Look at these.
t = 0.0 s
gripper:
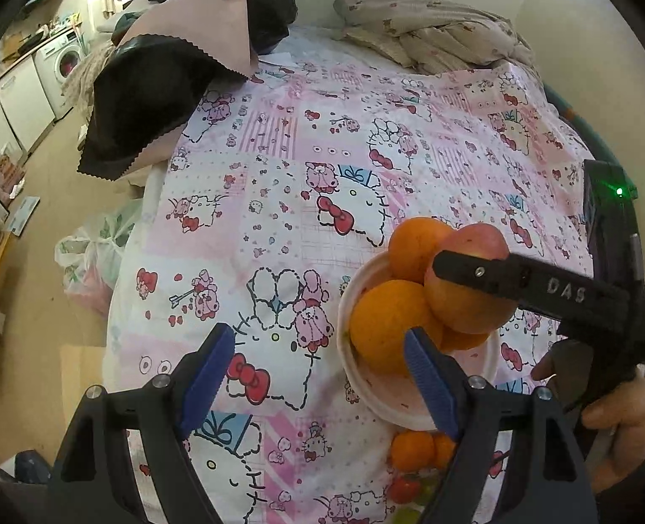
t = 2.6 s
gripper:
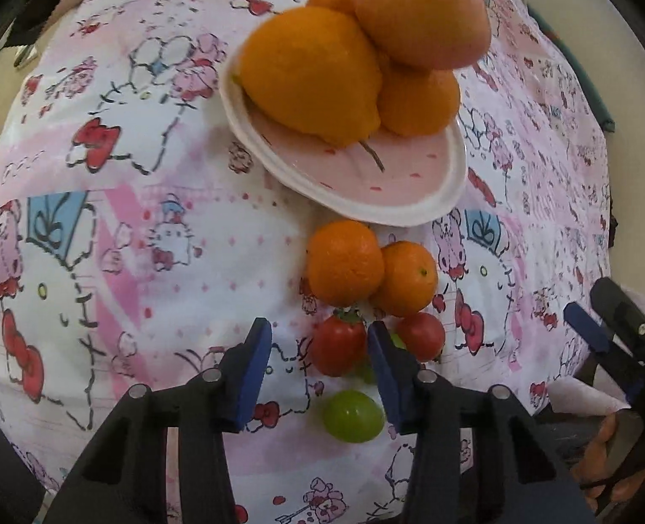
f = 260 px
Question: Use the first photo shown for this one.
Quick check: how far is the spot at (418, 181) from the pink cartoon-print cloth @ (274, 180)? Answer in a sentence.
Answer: Measured in 3D, the distance from the spot at (418, 181) to the pink cartoon-print cloth @ (274, 180) is 22.4 cm.

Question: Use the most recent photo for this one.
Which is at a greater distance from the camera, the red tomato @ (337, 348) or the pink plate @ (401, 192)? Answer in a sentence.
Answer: Looking at the red tomato @ (337, 348) and the pink plate @ (401, 192), the one further back is the pink plate.

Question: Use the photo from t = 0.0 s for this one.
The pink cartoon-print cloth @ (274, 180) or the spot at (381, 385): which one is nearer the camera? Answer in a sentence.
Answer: Between the pink cartoon-print cloth @ (274, 180) and the spot at (381, 385), the one closer to the camera is the spot at (381, 385).

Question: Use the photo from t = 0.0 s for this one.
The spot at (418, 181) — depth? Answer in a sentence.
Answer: The z-distance from the camera to the spot at (418, 181) is 37.8 cm.

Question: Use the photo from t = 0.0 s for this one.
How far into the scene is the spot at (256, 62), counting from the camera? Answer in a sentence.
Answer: The camera sees the spot at (256, 62) at a depth of 41.2 cm.

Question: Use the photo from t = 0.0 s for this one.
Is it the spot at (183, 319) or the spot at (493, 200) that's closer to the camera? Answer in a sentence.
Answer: Comparing the spot at (183, 319) and the spot at (493, 200), the smaller distance from the camera belongs to the spot at (183, 319).

